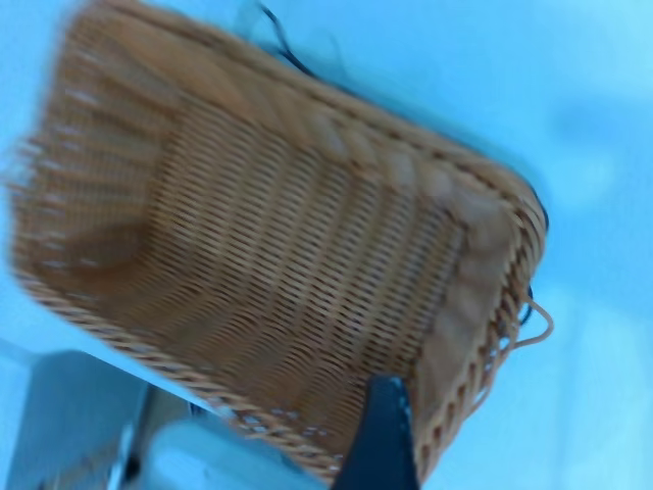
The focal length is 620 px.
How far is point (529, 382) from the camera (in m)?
0.42
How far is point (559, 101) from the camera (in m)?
0.39
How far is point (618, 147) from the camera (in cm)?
37.9
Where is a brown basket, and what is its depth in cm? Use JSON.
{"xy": [285, 246], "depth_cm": 45.5}
